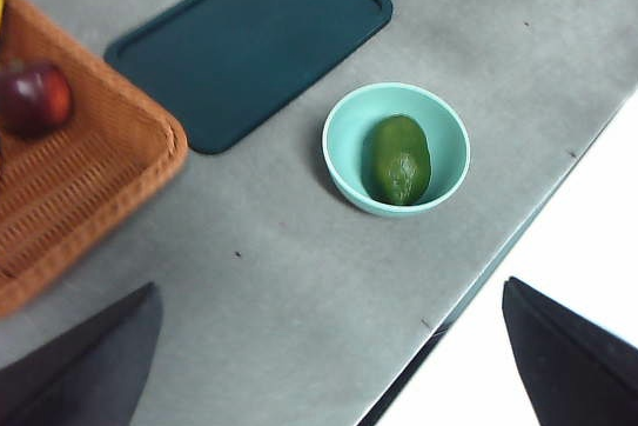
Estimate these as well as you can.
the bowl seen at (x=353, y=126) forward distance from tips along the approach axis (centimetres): 34.8
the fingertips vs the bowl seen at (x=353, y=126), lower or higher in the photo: lower
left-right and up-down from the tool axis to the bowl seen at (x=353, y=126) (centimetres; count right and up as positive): [1.6, -6.1]
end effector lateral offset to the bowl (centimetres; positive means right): 1.6
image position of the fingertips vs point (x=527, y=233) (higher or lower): lower
